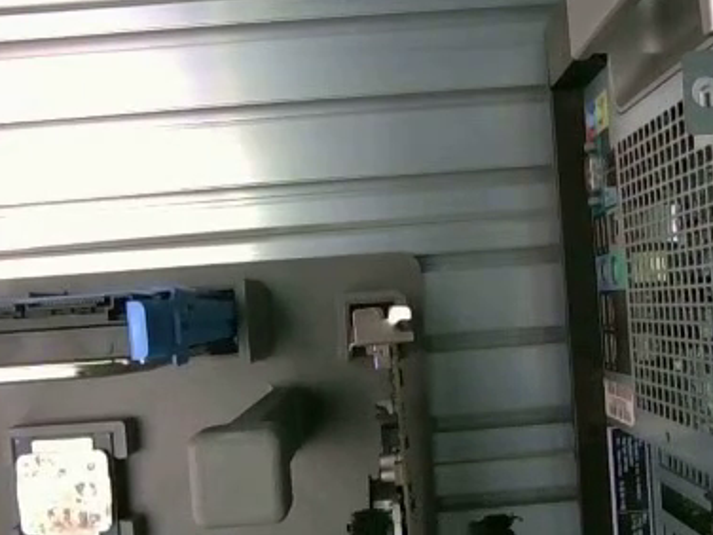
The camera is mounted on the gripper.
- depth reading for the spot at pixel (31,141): 378 mm
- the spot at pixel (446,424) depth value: 363 mm
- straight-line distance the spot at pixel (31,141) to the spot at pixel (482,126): 222 mm
